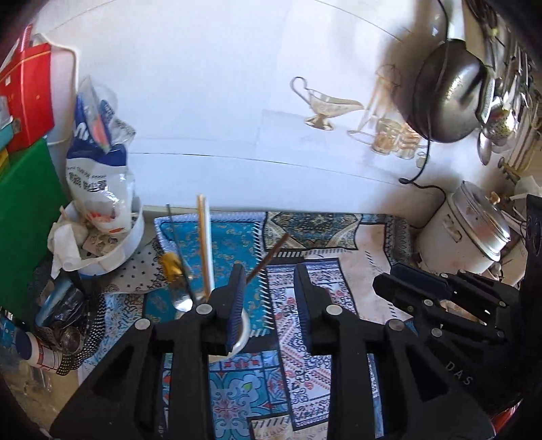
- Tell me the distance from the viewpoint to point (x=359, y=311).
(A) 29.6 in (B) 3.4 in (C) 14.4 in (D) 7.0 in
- C
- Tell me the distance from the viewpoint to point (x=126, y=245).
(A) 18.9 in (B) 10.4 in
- B
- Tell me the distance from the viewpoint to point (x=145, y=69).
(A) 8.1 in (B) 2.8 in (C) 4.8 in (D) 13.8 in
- A
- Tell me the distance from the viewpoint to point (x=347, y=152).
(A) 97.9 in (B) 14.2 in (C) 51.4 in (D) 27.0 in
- B
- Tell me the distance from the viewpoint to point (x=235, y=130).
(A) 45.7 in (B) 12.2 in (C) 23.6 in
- B
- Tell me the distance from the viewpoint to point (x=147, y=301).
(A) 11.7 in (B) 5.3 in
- A
